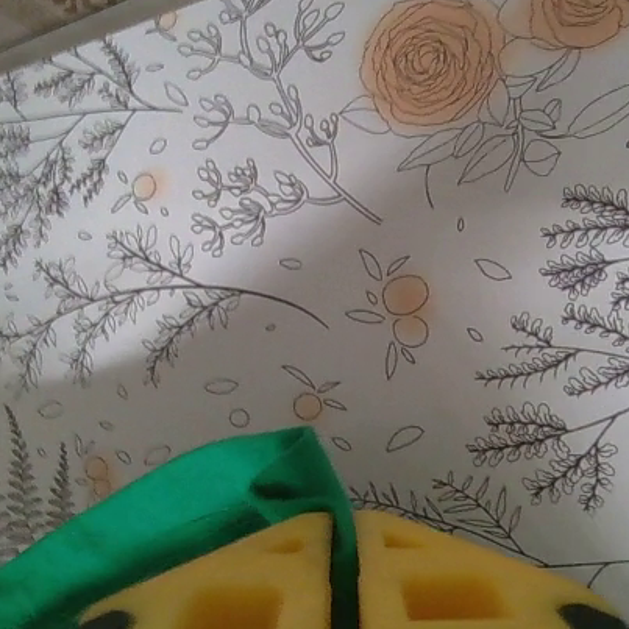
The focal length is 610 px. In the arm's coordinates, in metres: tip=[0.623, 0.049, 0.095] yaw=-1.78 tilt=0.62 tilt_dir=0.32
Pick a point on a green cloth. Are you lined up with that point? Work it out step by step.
Green cloth: pixel (103, 548)
Going straight down, the gripper lands at: (433, 461)
Gap right in the picture: about -0.067 m
Gap up in the picture: about -0.015 m
Picture right, in the arm's axes = (cos(yaw), sin(yaw)) = (cos(-1.78), sin(-1.78)) = (-0.208, -0.978)
Picture up, in the arm's axes = (-sin(yaw), cos(yaw)) = (0.978, -0.208)
Move = gap right * picture right + gap up * picture up = -0.067 * (-0.208, -0.978) + (-0.015) * (0.978, -0.208) = (-0.001, 0.069) m
Target = tip + move = (0.623, 0.049) + (-0.001, 0.069) = (0.622, 0.118) m
Length of the move = sqrt((-0.001)^2 + 0.069^2) = 0.069 m
Lined up (within 0.02 m)? 0.069 >= 0.02, so no
